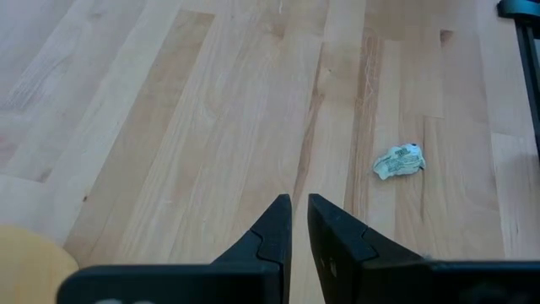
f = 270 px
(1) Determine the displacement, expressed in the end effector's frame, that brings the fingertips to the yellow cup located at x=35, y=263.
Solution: 16.3cm left, 7.0cm down, 4.3cm forward
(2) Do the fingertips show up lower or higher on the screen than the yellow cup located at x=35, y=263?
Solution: higher
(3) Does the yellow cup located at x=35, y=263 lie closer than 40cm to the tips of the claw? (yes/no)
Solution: yes
